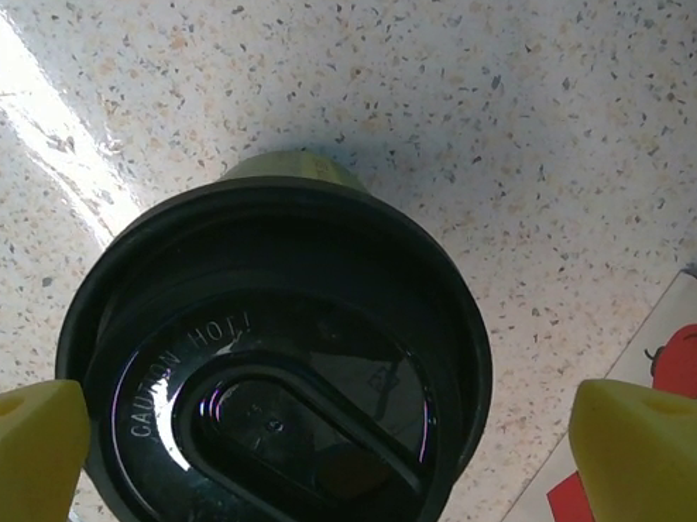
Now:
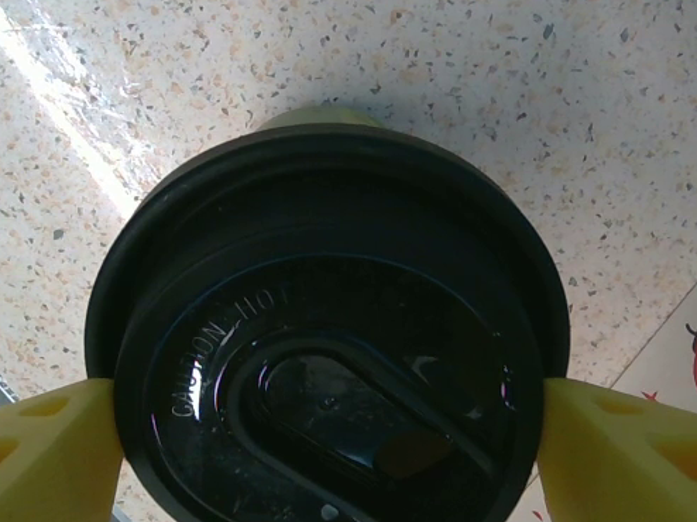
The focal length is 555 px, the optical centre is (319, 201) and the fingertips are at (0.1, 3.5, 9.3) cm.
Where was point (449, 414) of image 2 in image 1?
[381, 436]
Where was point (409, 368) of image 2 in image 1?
[343, 394]
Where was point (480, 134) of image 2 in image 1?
[439, 177]
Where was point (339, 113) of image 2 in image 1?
[301, 162]
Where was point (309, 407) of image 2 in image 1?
[256, 428]
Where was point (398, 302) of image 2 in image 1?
[330, 334]
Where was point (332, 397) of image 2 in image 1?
[276, 419]
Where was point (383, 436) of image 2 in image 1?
[324, 456]
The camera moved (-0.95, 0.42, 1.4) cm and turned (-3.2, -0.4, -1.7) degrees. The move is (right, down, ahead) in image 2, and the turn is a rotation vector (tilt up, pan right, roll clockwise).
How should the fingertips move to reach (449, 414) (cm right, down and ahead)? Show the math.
Same point in image 1: (381, 436)
Lens distortion: small
Without the rotation = (381, 436) rotated by (3.2, 0.4, 1.7) degrees = (377, 402)
Parallax in x = 377 - 449 = -72 px
Pixels from centre = 377 - 319 = 58 px
Depth = (focal length * move right - pixels from centre * move ahead) / parallax = (555 * (-0.95) - 58 * 1.4) / (-72) = (-527.25 - 81.2) / (-72) = -608.45 / (-72) = 8.5 cm
Right of the camera = (x - centre x) * depth / focal length = (449 - 319) * 8.5 / 555 = 2.0 cm
Down from the camera = (y - centre y) * depth / focal length = (414 - 201) * 8.5 / 555 = 3.3 cm
From the fingertips = (right, down, depth) - fingertips = (2.0, 3.3, 8.5) - (0.1, 3.5, 9.3) = (1.9, -0.2, -0.8) cm
Is that point where the fingertips would close? yes
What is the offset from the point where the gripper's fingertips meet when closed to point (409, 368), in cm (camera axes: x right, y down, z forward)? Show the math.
Same point in image 1: (343, 394)
Lens distortion: small
Without the rotation = (343, 394) rotated by (3.2, 0.4, 1.7) degrees = (341, 361)
Parallax in x = 341 - 409 = -68 px
Pixels from centre = 341 - 319 = 22 px
Depth = (focal length * move right - pixels from centre * move ahead) / parallax = (555 * (-0.95) - 22 * 1.4) / (-68) = (-527.25 - 30.8) / (-68) = -558.05 / (-68) = 8.2 cm
Right of the camera = (x - centre x) * depth / focal length = (409 - 319) * 8.2 / 555 = 1.3 cm
Down from the camera = (y - centre y) * depth / focal length = (368 - 201) * 8.2 / 555 = 2.5 cm
From the fingertips = (right, down, depth) - fingertips = (1.3, 2.5, 8.2) - (0.1, 3.5, 9.3) = (1.2, -1.0, -1.1) cm
Is that point where the fingertips would close? maybe
